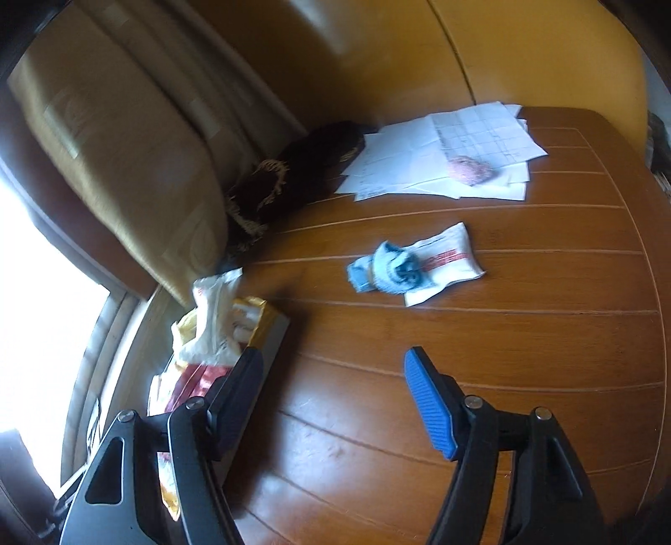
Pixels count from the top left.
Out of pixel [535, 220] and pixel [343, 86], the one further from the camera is pixel [343, 86].
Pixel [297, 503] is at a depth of 17.0 cm.
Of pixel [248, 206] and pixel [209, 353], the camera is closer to pixel [209, 353].
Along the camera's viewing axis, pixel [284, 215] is 46.6 cm out.
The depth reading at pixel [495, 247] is 21.8 cm.
